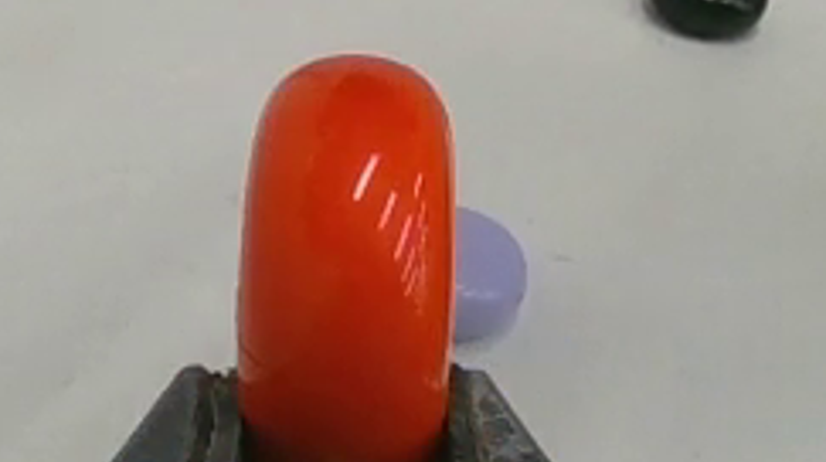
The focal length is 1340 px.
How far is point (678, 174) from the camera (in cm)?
47.8
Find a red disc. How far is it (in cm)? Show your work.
Location: (351, 168)
Edges: (239, 295), (450, 295)
Apparent size = 450 - 239 = 211 px
Real size ≈ 2.0 cm
Distance = focal length · real size / apparent size = 1340 · 2.0 / 211 = 12.7 cm
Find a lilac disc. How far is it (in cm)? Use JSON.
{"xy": [487, 253], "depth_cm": 40.2}
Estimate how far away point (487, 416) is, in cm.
12.6
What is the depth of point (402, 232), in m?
0.123
